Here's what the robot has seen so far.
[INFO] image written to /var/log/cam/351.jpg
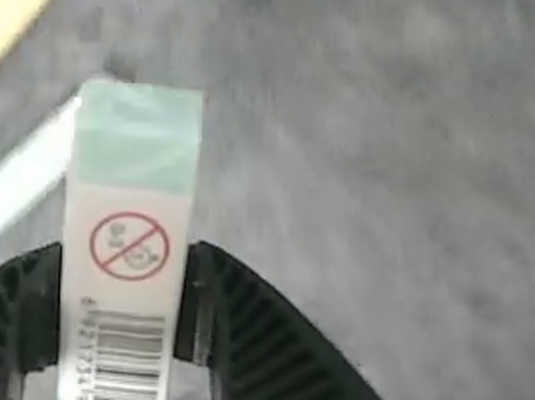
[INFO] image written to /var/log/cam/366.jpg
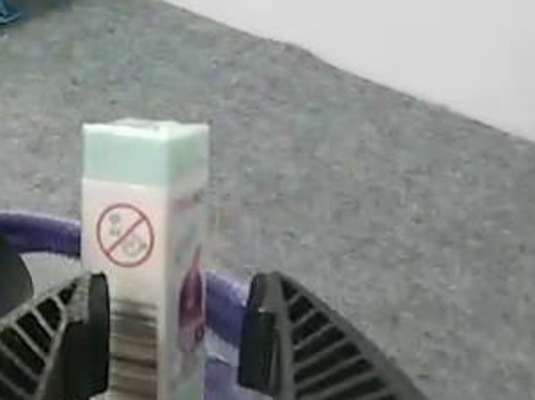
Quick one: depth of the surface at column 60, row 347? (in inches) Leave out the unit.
4.3
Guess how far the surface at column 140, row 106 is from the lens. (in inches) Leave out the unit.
19.6
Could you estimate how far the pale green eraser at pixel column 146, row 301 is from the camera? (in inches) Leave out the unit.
5.6
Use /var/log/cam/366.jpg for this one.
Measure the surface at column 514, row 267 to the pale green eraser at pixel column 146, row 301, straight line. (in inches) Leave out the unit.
12.3
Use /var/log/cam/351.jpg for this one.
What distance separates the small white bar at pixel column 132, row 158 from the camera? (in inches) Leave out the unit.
4.1
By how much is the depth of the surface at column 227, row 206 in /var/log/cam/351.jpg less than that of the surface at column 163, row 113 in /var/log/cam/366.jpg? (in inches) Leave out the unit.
11.6
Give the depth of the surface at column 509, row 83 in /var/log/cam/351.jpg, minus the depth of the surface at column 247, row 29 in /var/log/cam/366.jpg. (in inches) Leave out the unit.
-15.2
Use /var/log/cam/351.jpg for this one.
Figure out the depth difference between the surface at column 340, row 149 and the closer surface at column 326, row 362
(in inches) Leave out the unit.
3.6
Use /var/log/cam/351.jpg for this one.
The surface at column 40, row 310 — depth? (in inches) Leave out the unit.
4.5
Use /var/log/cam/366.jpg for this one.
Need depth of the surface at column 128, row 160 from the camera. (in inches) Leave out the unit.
5.1
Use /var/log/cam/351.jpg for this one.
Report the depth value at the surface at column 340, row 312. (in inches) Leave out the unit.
8.2
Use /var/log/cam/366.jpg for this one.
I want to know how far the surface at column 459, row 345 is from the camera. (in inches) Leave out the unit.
14.9
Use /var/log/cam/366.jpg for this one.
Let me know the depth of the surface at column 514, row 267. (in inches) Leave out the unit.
16.5
